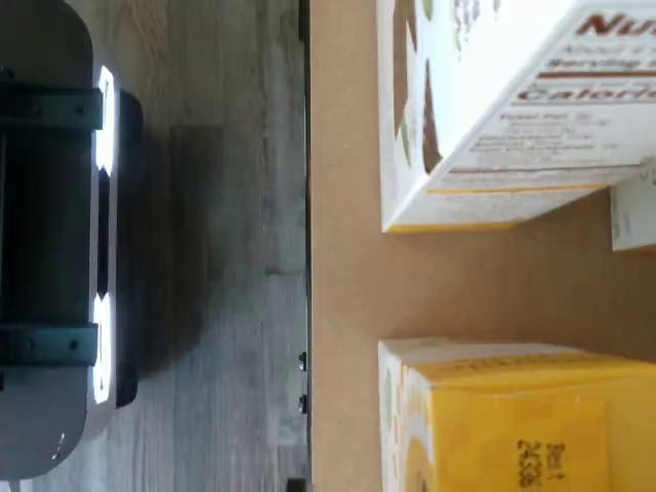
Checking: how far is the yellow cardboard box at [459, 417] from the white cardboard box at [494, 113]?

0.057 m

